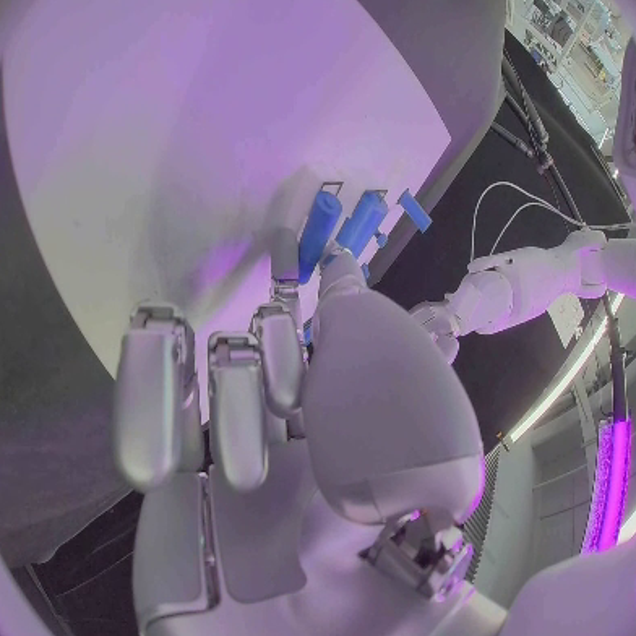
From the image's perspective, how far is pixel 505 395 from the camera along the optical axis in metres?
0.696

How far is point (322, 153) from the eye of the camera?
9.7 cm

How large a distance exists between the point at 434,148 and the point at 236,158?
242 mm

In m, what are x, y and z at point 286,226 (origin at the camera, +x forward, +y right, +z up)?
(0.119, -0.018, 0.042)

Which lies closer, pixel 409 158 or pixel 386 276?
pixel 409 158

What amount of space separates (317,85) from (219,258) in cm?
7.5

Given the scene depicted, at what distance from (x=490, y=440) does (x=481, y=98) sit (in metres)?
1.096

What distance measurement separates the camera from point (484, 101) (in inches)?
8.55

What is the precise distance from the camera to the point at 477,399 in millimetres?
760

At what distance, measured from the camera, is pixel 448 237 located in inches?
23.19

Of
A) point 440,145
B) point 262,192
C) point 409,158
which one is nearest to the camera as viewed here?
point 262,192

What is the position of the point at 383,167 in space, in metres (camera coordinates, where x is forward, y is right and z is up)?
(0.153, 0.052, 0.096)

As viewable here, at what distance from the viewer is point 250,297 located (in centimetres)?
14.5

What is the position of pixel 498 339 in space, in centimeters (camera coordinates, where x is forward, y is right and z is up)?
(66.0, 68.8, -7.4)

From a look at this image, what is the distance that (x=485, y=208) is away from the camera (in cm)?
50.6

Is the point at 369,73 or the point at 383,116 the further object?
the point at 383,116

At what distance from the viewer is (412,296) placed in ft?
2.304

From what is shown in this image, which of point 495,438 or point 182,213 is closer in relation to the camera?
point 182,213

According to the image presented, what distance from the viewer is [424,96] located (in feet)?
0.379

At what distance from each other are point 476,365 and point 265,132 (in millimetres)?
951

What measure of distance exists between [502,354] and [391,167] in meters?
0.851

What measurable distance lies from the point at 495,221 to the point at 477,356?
425 millimetres

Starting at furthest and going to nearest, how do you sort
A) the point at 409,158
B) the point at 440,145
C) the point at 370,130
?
the point at 440,145
the point at 409,158
the point at 370,130
